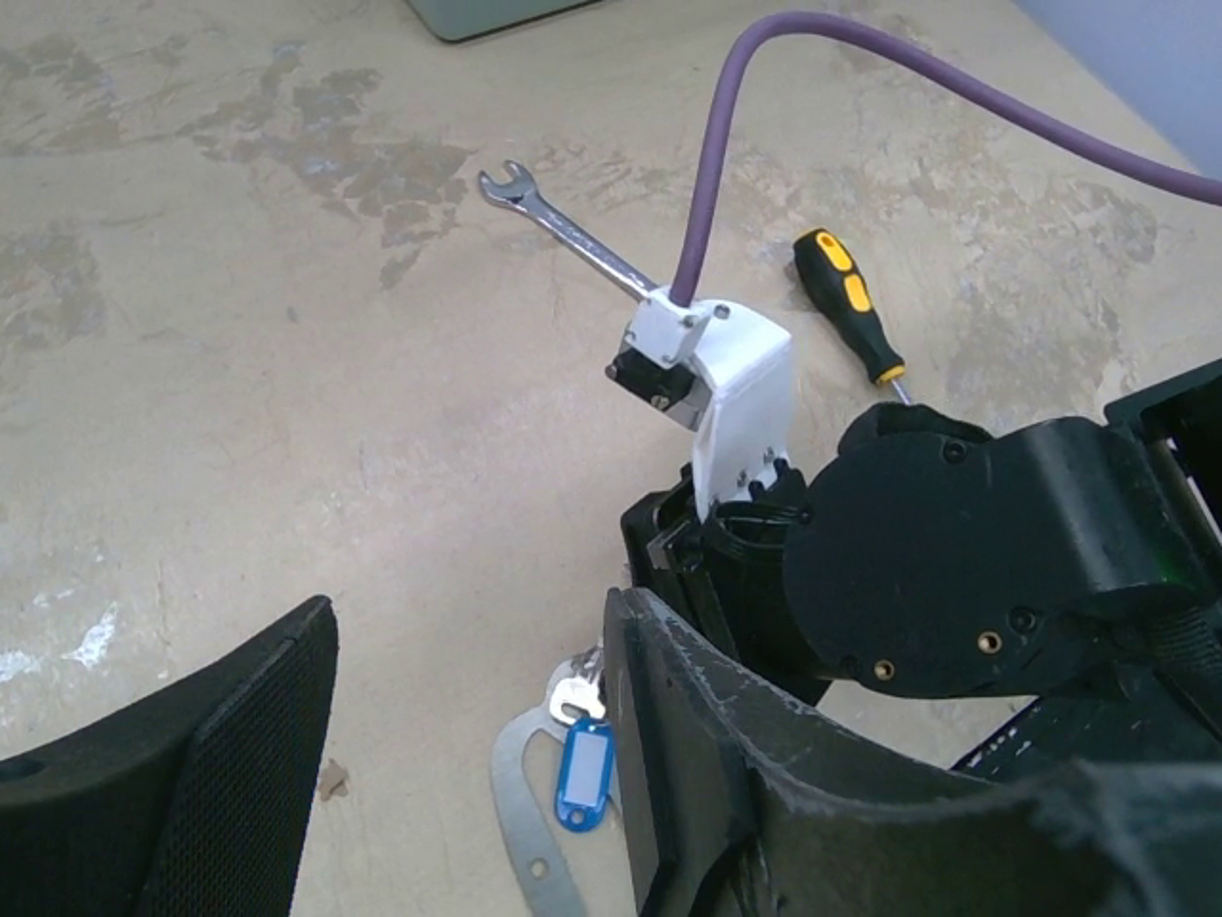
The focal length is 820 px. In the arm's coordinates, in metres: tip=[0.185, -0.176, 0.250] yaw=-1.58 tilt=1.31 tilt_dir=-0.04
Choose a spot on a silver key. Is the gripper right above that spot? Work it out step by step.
Silver key: pixel (577, 698)
Spot straight below the gripper: (449, 762)
Offset right in the picture: about 0.058 m
Offset up in the picture: about 0.029 m
Picture right, in the arm's axes = (cos(yaw), sin(yaw)) = (cos(-1.58), sin(-1.58)) = (-0.009, -1.000)
Picture up, in the arm's axes = (-sin(yaw), cos(yaw)) = (1.000, -0.009)
Move = offset right * picture right + offset up * picture up = 0.058 * (-0.009, -1.000) + 0.029 * (1.000, -0.009) = (0.028, -0.058) m
Goal = tip + move = (0.185, -0.176) + (0.028, -0.058) = (0.213, -0.234) m
Distance to move = sqrt(0.028^2 + (-0.058)^2) = 0.064 m
Lined up (within 0.02 m)? 0.064 >= 0.02, so no
